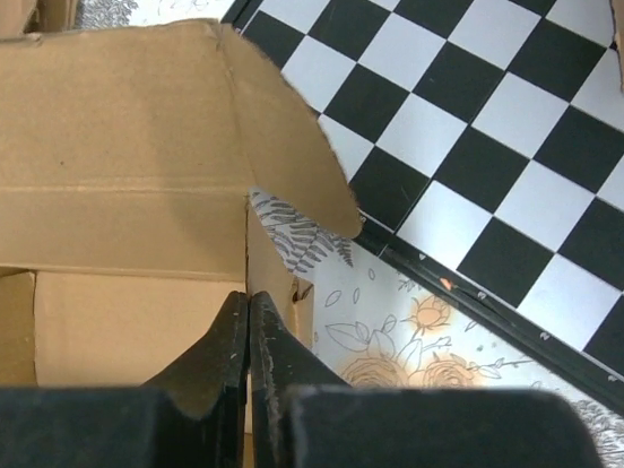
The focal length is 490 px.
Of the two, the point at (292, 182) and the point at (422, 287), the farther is the point at (422, 287).
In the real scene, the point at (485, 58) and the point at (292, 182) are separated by 19.4 cm, point to point.
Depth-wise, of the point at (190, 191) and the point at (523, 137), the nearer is the point at (190, 191).
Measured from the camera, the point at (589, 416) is 27.2 cm away.
